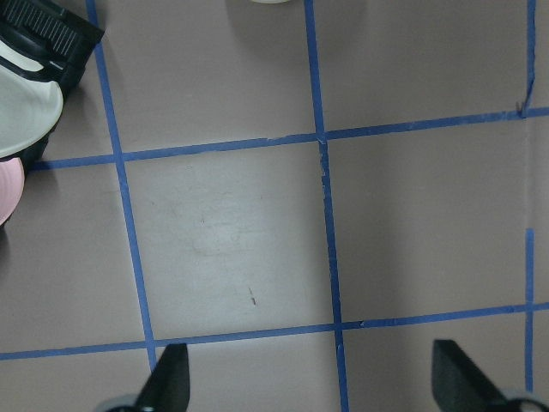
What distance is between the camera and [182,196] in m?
0.48

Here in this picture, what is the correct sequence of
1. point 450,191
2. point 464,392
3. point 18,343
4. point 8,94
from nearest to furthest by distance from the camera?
point 464,392 < point 8,94 < point 450,191 < point 18,343

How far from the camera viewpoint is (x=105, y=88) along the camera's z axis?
0.46m

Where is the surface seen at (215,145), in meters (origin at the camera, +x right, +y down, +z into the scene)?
(-0.072, -0.073, 0.467)

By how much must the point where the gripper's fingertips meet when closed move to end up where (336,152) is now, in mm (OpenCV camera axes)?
(58, -122, 307)

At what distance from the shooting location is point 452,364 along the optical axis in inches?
5.04

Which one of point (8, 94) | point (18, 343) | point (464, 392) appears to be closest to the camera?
point (464, 392)

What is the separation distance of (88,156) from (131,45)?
0.453 ft

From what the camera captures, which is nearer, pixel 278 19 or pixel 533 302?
pixel 278 19

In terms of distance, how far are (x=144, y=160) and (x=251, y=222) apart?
5.78 inches

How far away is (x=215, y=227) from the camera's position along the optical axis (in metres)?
0.48

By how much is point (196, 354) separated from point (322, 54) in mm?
399

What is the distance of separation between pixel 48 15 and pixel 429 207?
0.48 m

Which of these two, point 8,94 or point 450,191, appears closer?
point 8,94

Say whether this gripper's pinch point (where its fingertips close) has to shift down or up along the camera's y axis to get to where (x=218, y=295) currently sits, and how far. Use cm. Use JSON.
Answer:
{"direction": "down", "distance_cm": 5.3}

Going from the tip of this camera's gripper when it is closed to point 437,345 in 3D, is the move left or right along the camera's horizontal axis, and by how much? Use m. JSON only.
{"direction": "right", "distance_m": 0.045}

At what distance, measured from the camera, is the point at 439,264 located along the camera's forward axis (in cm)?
49.1

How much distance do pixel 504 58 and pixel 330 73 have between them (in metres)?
0.20

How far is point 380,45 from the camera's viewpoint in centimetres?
44.5

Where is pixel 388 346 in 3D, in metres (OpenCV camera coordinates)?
(0.143, 0.178, 0.511)

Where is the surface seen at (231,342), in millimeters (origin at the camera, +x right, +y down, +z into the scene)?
(-59, 174, 511)

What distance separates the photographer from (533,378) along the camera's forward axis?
517mm

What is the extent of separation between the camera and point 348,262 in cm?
49.1

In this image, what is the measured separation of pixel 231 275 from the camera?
1.626 feet

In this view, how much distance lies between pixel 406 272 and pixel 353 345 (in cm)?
11.6

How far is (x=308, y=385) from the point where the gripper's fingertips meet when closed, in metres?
0.40

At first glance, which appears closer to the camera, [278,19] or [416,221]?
[278,19]
